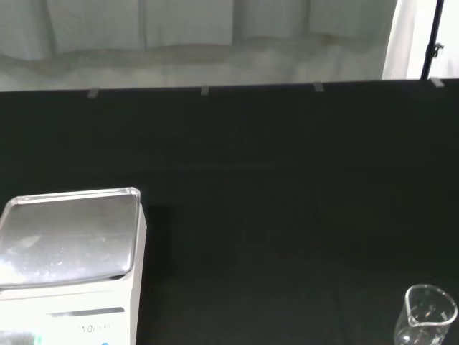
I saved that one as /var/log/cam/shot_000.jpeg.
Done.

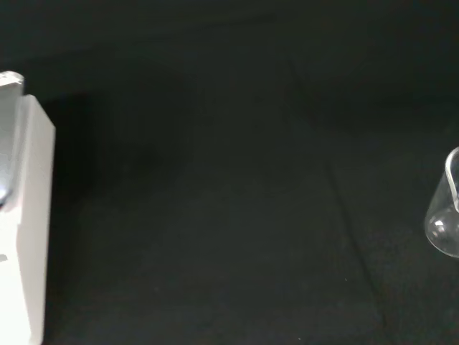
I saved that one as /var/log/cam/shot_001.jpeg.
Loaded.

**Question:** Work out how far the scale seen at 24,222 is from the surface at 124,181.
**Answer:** 0.100 m

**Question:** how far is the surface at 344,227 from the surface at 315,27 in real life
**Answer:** 0.282 m

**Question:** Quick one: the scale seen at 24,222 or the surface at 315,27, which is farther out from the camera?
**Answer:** the surface at 315,27

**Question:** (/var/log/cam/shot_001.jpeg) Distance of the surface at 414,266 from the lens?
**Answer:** 0.343 m

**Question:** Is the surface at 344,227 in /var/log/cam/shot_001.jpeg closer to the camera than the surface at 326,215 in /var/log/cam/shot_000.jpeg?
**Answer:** yes

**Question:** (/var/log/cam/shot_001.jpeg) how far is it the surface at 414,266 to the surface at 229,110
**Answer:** 0.238 m

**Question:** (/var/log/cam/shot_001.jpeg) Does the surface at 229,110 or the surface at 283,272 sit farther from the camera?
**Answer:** the surface at 229,110

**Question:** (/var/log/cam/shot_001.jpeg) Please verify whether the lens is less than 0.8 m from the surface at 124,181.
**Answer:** yes

